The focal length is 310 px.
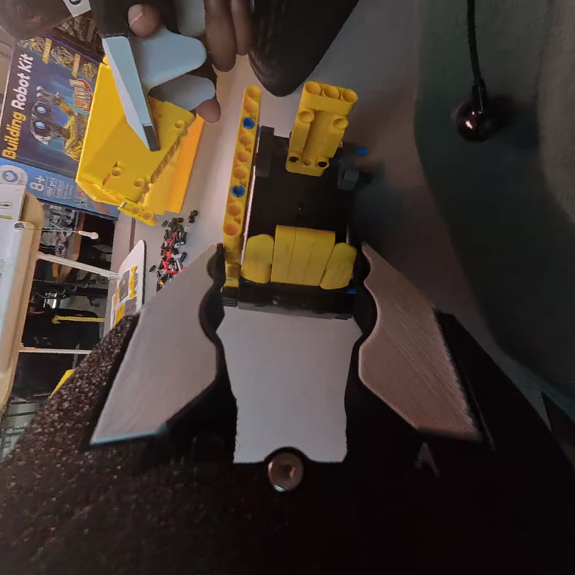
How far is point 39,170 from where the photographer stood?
2.062 feet

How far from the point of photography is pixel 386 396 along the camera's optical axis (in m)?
0.069

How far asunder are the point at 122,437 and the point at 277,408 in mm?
181

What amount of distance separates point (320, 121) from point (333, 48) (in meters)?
0.153

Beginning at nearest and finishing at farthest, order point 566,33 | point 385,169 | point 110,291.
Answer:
point 566,33 → point 385,169 → point 110,291

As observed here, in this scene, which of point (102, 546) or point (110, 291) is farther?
point (110, 291)

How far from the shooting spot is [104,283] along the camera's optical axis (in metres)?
2.575

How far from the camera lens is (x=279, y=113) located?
10.94 inches

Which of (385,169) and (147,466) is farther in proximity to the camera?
(385,169)

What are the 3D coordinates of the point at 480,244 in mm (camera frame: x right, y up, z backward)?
(73, 16, -113)

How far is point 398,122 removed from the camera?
0.591 ft

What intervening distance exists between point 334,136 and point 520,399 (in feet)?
0.388

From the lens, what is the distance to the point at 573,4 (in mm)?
57

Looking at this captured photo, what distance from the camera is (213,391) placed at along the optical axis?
71 millimetres

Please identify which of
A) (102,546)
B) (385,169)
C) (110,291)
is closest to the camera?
(102,546)

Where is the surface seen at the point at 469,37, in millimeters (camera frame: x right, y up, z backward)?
(67, 92, -109)

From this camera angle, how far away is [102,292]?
2.036 m

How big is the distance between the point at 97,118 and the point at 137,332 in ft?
2.092

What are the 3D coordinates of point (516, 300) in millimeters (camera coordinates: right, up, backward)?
(75, -4, -99)

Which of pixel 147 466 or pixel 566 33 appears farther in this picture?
pixel 566 33

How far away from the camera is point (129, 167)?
19.3cm

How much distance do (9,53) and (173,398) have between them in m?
0.891

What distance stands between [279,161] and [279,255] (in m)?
0.052
